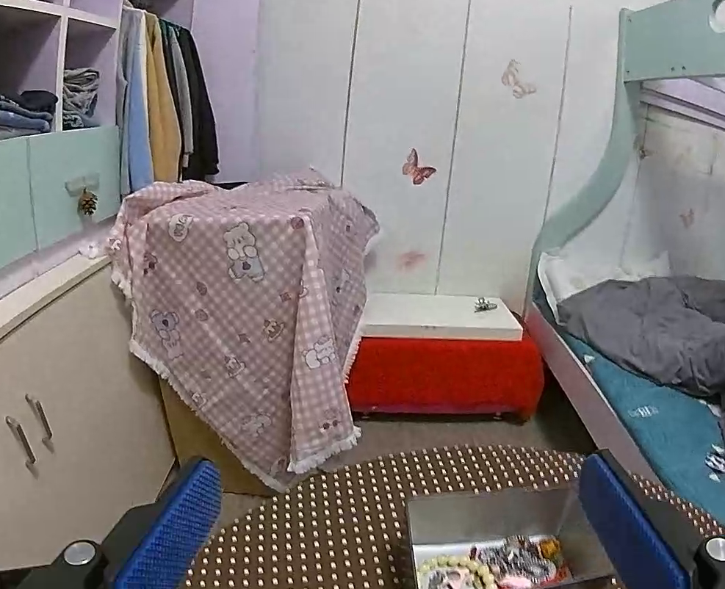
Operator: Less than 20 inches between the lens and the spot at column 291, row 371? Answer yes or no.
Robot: No
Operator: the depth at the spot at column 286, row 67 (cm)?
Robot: 149.7 centimetres or so.
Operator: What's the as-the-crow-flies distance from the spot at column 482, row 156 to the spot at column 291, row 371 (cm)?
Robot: Roughly 109.2 centimetres.
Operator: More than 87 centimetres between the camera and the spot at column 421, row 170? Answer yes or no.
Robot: Yes
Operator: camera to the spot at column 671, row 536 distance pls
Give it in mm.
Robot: Close to 61 millimetres.
